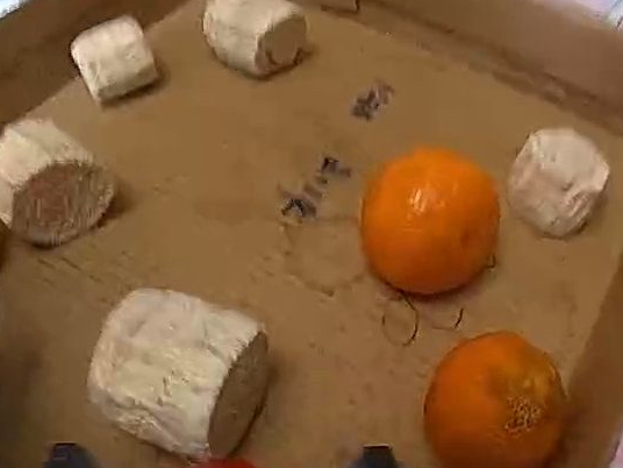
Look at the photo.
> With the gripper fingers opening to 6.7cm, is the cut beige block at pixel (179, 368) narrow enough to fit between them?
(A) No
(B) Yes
B
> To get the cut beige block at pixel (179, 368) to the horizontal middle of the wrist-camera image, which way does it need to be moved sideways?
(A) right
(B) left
A
